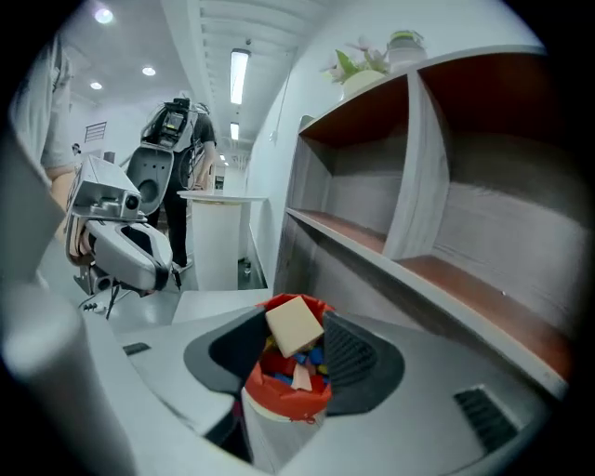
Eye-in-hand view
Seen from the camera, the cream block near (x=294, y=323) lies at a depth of 8 centimetres.
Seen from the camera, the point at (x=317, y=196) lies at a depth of 40 centimetres.
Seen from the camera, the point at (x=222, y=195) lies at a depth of 61 centimetres.
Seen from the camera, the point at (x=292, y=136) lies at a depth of 74 centimetres.
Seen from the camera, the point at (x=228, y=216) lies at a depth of 70 centimetres.
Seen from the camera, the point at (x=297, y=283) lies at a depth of 48 centimetres.
